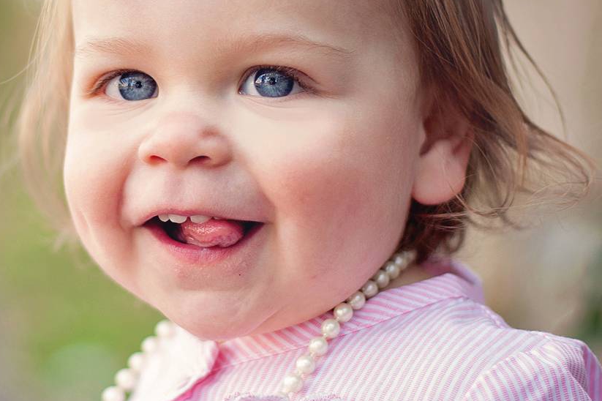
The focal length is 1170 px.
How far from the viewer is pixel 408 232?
4.34 feet

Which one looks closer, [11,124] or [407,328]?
[407,328]

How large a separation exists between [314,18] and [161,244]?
266 millimetres

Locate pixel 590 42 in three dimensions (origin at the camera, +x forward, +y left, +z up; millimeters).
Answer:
(3821, -917, 505)

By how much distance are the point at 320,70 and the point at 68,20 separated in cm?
37

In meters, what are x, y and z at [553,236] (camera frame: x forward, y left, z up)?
(4.36, -0.91, -0.13)

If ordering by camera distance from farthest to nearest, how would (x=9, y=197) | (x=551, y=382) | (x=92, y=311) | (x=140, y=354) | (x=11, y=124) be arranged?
(x=9, y=197) > (x=92, y=311) > (x=11, y=124) > (x=140, y=354) > (x=551, y=382)

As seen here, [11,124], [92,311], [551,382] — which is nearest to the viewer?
[551,382]

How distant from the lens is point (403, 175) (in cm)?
117

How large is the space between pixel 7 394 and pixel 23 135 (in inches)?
132

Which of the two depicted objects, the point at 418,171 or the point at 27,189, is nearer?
the point at 418,171

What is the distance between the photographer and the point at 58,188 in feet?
5.34

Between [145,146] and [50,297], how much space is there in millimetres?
4769

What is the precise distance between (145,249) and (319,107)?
0.75 feet

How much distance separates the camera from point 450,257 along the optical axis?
145 cm

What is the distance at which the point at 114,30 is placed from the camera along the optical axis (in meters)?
1.13

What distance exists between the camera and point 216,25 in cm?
109

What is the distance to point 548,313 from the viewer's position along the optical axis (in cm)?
427

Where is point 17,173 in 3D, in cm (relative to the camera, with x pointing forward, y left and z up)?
(184, 45, 4)

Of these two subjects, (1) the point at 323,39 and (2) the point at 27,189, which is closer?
(1) the point at 323,39

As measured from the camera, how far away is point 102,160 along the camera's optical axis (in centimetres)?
114

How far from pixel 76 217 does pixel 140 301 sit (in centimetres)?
46

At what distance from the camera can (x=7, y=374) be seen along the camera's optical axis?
4.81m
